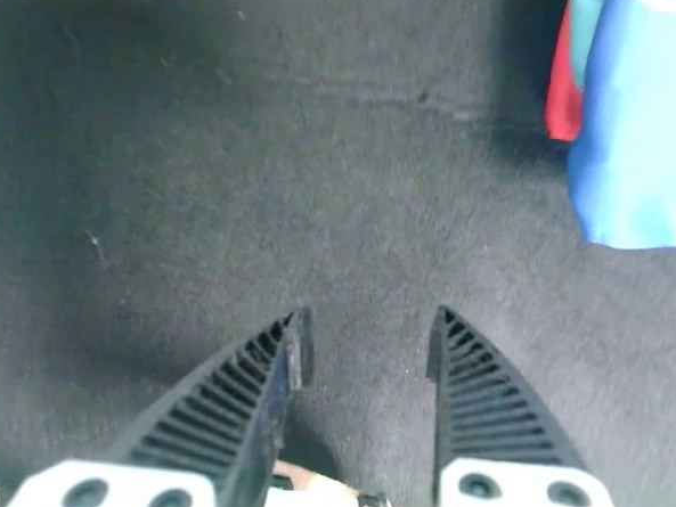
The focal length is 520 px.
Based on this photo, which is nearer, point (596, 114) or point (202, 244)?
point (596, 114)

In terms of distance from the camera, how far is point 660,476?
28.8 cm

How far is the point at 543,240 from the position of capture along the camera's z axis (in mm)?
274

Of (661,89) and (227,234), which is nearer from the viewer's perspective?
(661,89)

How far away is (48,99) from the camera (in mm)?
266

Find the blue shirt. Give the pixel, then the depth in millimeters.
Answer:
(640, 124), 202 millimeters

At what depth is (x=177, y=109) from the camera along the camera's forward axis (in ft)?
0.87

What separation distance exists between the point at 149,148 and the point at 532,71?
0.656 feet

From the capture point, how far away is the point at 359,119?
0.27m

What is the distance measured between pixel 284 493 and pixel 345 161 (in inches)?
6.98

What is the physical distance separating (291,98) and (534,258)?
0.15 m

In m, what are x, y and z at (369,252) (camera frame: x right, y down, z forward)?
(0.017, -0.001, 0.274)

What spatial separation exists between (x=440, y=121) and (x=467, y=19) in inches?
2.01

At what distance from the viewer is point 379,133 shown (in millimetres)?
267

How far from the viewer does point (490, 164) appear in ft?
0.88

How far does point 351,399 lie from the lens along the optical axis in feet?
0.93

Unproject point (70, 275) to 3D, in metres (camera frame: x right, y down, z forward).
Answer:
(-0.144, 0.012, 0.277)
